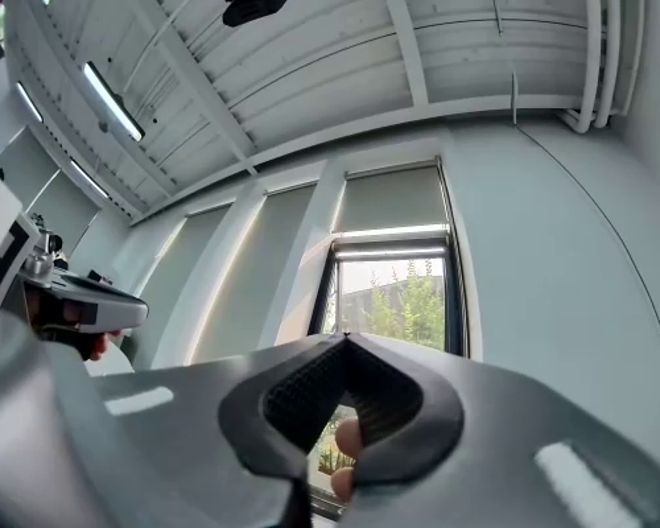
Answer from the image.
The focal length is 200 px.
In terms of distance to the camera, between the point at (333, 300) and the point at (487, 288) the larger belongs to the point at (333, 300).
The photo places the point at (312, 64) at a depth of 1.06 m.
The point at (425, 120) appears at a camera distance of 1.24 m.
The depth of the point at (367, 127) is 1.25 m.
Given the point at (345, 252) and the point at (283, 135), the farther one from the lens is the point at (283, 135).
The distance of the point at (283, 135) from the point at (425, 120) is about 1.30 m.
